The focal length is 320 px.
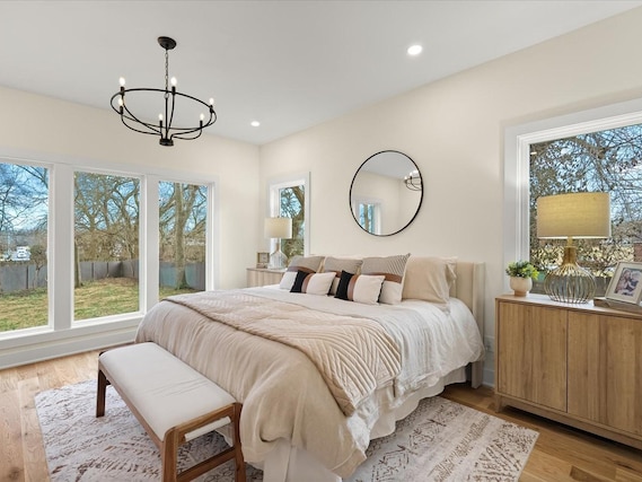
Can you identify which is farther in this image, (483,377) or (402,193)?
(402,193)

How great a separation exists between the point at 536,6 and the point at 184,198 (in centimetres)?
423

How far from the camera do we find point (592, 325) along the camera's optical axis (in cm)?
206

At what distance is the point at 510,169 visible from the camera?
279 cm

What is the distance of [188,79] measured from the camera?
3087 mm

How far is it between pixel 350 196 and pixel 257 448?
3.01 m

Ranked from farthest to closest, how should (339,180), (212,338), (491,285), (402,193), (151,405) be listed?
(339,180), (402,193), (491,285), (212,338), (151,405)

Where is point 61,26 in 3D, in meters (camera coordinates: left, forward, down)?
(1.90, 2.28, -1.56)

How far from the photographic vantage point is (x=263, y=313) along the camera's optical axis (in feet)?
7.39

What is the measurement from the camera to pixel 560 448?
2022 millimetres

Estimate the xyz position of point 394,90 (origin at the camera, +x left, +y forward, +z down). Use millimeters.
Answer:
(-756, 3427, -1565)

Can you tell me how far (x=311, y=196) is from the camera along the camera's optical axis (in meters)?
4.48

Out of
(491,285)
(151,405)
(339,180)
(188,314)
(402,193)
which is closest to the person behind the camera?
(151,405)

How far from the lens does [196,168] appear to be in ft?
14.9

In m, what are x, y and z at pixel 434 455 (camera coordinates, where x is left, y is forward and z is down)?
(-0.66, 1.91, 1.24)

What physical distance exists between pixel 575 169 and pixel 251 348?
278 centimetres

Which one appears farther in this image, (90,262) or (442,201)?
(90,262)

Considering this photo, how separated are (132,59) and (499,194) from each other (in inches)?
132

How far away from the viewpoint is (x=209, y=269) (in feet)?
15.8

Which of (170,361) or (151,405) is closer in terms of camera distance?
(151,405)

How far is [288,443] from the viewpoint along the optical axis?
1482 millimetres

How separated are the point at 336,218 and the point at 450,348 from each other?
85.2 inches

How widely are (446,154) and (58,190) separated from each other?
163 inches
